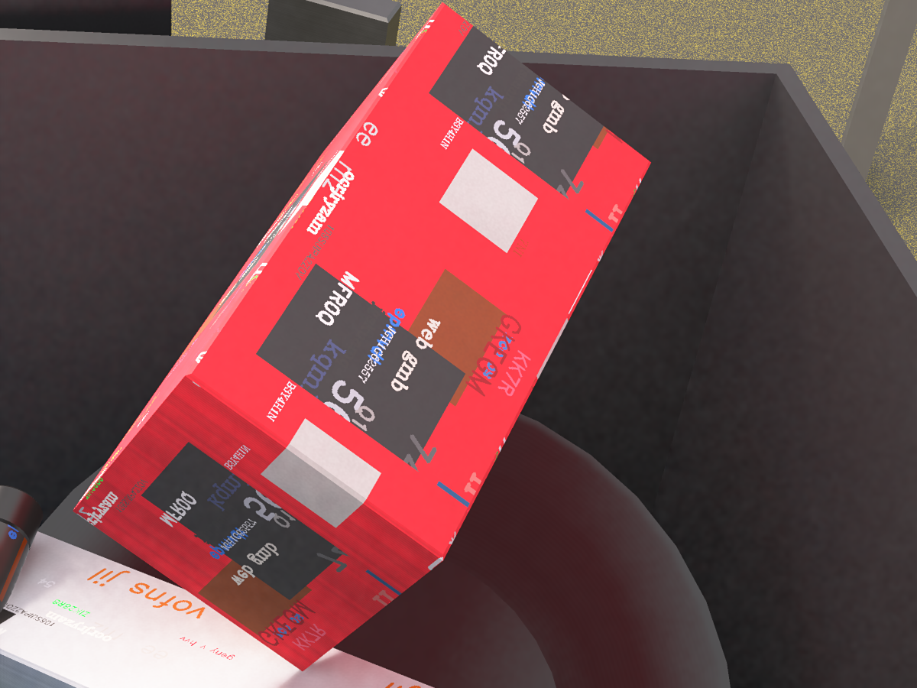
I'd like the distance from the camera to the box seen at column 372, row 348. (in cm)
42.1cm

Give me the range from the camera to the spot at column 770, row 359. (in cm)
58.6cm

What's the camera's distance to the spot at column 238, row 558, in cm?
43.6cm

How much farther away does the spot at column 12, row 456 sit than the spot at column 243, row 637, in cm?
14.4cm

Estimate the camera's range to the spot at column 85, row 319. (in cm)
59.0cm

